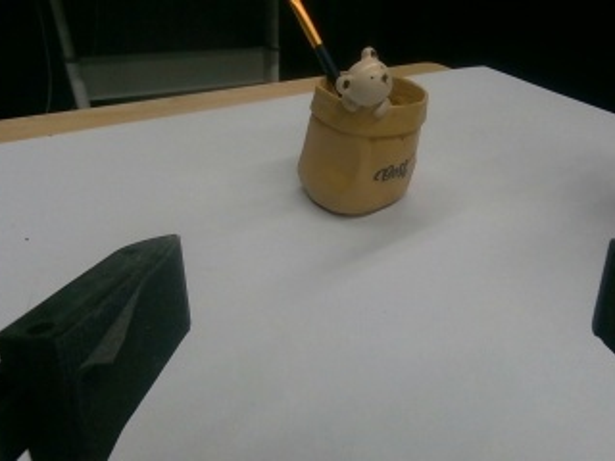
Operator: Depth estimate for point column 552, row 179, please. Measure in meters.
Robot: About 0.351 meters
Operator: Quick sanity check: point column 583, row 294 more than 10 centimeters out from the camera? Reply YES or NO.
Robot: YES
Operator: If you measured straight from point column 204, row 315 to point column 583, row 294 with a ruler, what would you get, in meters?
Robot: About 0.218 meters
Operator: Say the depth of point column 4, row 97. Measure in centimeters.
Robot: About 152.1 centimeters
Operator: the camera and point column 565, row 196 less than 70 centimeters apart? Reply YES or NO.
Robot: YES
